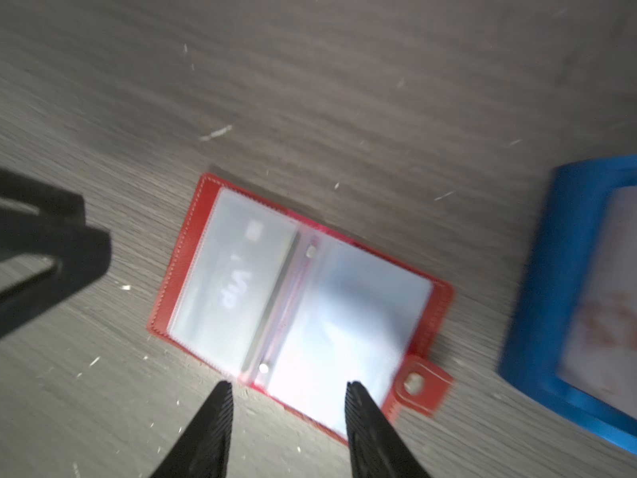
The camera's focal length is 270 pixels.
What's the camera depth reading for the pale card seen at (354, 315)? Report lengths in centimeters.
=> 15.6 cm
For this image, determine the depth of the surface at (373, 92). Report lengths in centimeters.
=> 15.6 cm
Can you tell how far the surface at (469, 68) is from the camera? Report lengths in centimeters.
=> 15.1 cm
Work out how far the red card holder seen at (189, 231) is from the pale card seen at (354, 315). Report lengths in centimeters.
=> 11.4 cm
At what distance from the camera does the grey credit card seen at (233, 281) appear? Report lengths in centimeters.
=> 16.2 cm
